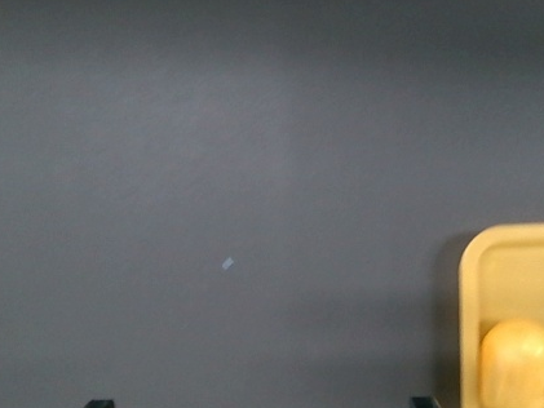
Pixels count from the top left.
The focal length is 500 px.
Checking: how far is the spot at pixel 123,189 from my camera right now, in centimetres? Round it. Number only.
48
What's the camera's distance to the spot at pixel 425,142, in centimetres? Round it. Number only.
46
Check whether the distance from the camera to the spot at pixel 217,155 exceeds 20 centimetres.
Yes.
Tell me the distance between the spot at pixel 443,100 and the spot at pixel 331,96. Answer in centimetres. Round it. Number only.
10
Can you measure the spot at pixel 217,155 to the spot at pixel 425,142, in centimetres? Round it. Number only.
19
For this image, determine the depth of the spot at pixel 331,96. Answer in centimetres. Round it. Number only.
47
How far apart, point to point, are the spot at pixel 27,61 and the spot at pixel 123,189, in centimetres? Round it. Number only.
15
